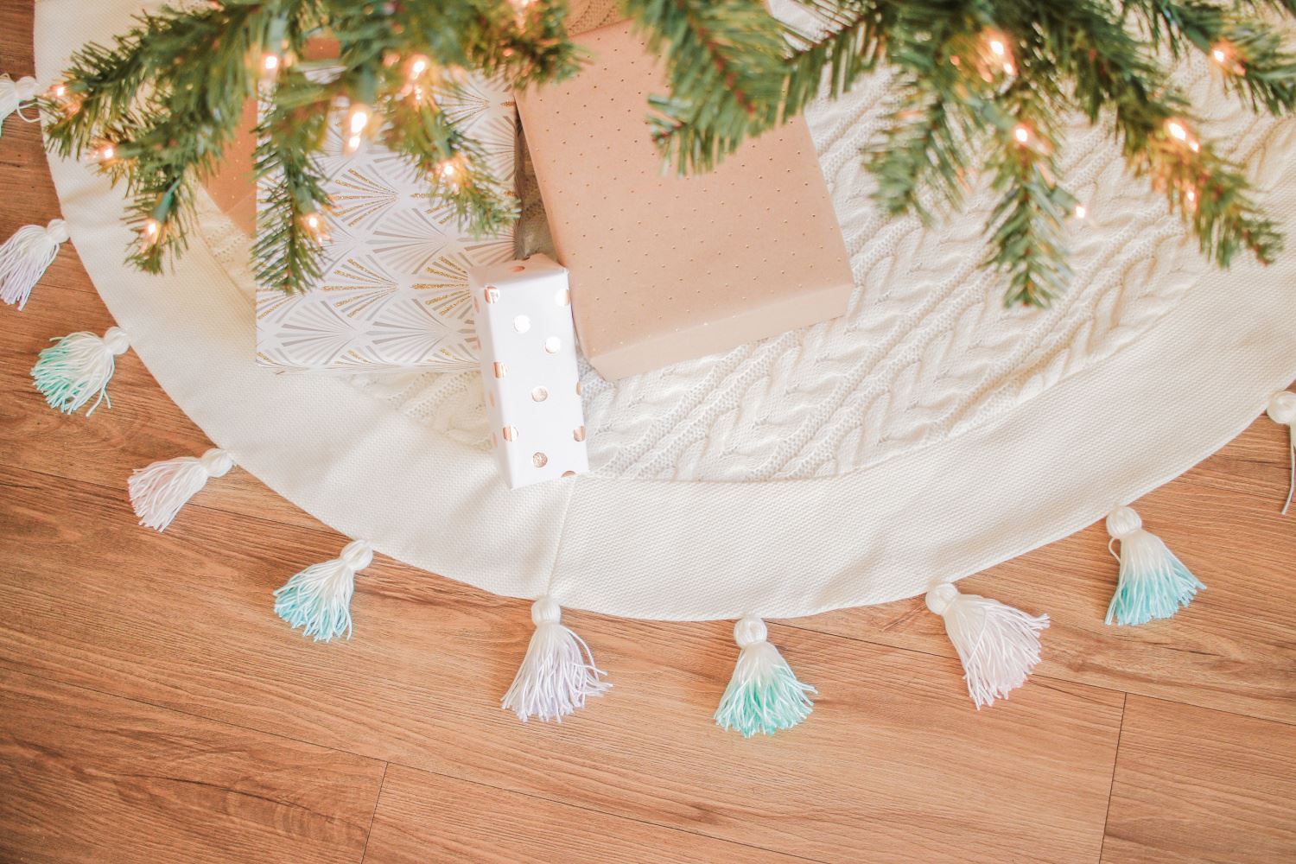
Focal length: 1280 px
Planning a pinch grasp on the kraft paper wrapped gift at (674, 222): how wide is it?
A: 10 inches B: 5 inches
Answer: A
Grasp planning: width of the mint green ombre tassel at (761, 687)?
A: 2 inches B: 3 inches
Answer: B
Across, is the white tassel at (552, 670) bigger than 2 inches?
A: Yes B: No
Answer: A
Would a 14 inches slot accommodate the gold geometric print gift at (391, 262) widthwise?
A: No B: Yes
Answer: B
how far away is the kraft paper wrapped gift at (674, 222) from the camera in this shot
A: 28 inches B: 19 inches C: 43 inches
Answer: C
